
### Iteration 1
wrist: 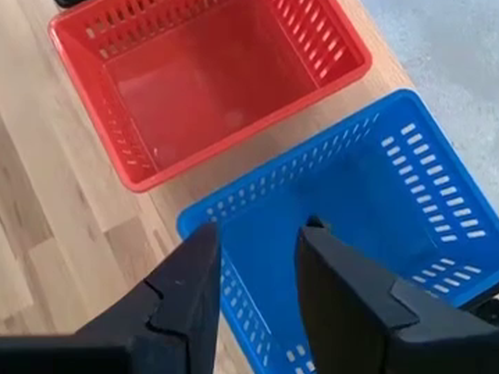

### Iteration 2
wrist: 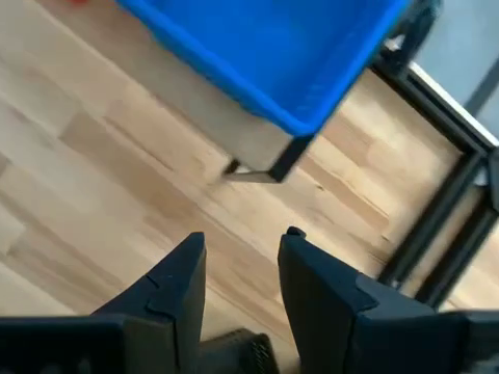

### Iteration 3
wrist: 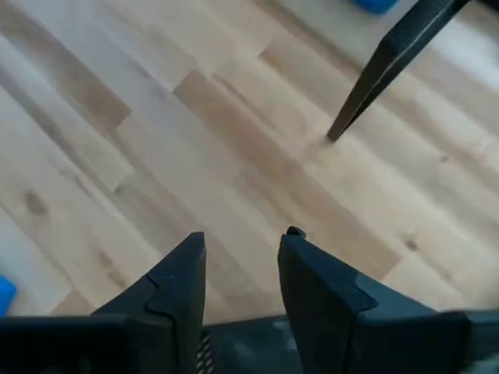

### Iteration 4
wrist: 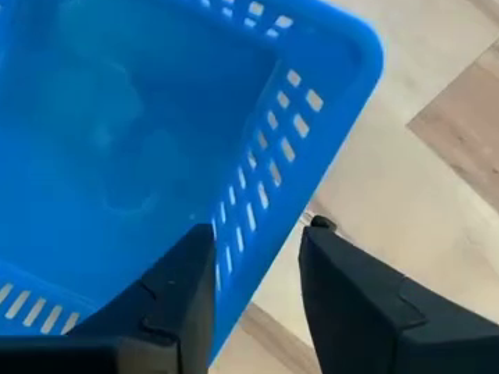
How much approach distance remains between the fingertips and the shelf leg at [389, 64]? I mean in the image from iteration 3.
Roughly 9.5 centimetres.
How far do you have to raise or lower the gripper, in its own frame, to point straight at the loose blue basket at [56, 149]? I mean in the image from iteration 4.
Should be 0.3 centimetres up.
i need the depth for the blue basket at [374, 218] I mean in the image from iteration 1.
That's 29.3 centimetres.
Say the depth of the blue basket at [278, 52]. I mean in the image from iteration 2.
Close to 21.5 centimetres.
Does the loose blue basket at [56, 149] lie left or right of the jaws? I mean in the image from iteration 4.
Left.
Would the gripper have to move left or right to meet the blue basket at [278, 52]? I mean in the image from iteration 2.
Right for the blue basket at [278, 52].
